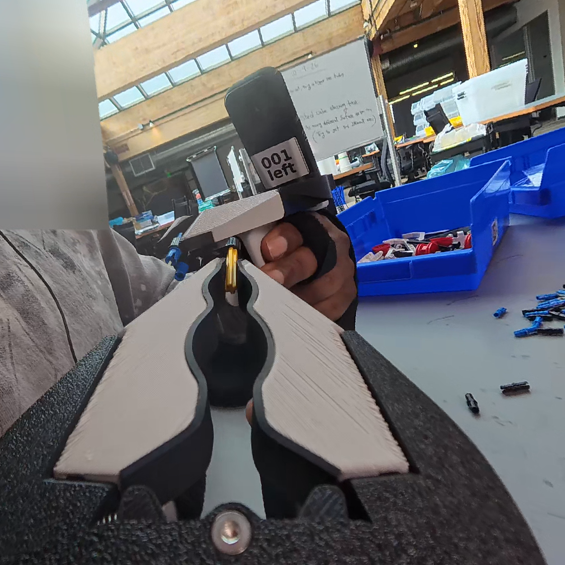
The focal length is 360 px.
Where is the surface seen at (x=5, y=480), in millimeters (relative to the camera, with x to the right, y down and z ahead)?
(-47, 34, 54)

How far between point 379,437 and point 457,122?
5164 mm

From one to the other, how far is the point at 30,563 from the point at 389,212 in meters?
0.74

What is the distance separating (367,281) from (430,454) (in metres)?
0.43

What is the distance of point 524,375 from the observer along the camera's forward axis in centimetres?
28.3

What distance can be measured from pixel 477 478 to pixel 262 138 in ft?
0.86

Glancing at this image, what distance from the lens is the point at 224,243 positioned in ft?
0.56

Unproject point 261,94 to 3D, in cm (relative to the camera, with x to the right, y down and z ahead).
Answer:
(-1.8, -13.2, 26.3)

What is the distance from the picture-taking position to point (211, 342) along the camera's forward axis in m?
0.10

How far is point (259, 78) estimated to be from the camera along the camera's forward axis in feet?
0.85

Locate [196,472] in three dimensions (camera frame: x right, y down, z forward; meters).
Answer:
(-0.019, 0.040, 0.073)

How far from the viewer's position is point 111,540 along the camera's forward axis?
0.151ft

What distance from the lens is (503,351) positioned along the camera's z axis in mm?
318

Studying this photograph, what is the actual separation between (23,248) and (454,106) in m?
5.12

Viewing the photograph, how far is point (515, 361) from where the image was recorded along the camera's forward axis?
301 millimetres

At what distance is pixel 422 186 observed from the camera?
0.69 meters

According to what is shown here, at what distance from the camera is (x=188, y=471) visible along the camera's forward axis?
6.8 centimetres
